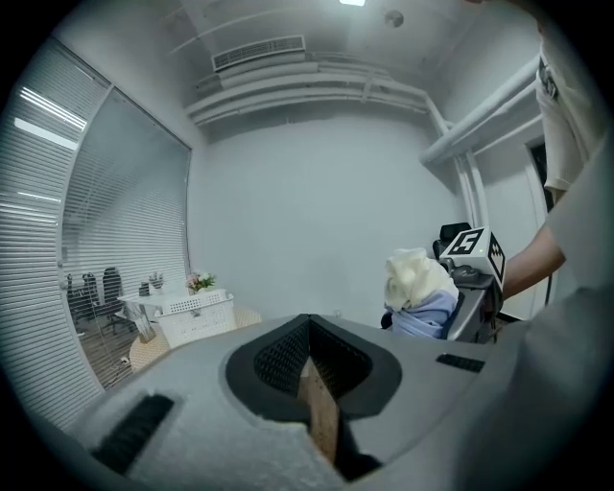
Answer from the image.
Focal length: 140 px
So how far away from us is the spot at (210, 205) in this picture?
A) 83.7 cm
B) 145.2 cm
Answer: B
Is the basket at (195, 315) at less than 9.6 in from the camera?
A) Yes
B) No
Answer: B
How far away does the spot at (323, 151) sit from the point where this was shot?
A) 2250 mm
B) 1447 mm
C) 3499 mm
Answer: B
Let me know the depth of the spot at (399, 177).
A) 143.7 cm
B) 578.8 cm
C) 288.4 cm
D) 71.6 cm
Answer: A
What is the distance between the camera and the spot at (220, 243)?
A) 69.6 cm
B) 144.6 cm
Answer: B
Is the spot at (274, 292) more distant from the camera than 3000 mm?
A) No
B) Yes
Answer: A
